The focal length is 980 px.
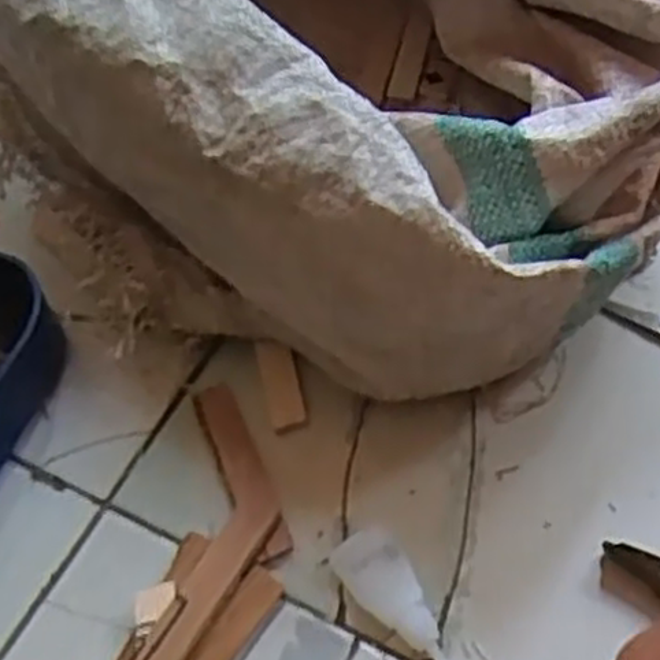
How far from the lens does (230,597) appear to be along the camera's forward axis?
1.593ft

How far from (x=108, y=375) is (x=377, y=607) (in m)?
0.197

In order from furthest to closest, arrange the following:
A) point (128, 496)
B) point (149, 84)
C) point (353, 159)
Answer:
point (128, 496) > point (149, 84) > point (353, 159)

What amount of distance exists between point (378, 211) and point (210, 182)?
3.76 inches

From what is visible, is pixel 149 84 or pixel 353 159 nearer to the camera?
pixel 353 159

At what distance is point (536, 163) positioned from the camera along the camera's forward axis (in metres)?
0.425

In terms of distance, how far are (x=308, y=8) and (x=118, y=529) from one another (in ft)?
1.180

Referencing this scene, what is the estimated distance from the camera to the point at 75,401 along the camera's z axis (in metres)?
0.563

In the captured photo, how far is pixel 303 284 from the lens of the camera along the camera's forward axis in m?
0.470

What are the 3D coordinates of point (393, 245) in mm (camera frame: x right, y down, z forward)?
(28, -36, 419)

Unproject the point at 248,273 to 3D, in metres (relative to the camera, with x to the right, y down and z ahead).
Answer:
(-0.038, -0.029, 0.491)

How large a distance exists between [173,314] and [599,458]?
0.781ft

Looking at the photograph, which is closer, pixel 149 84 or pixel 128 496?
pixel 149 84

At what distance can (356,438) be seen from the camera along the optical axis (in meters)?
0.526

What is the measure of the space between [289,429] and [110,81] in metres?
0.196

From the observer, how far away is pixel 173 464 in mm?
533

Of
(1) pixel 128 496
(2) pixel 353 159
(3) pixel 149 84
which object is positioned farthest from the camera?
(1) pixel 128 496

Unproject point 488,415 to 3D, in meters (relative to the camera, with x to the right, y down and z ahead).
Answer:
(0.084, 0.045, 0.522)

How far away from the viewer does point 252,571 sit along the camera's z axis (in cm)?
49.5

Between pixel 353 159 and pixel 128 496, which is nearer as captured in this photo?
pixel 353 159

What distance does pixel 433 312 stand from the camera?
44.3 cm

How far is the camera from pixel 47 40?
494 mm

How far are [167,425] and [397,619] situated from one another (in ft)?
0.526
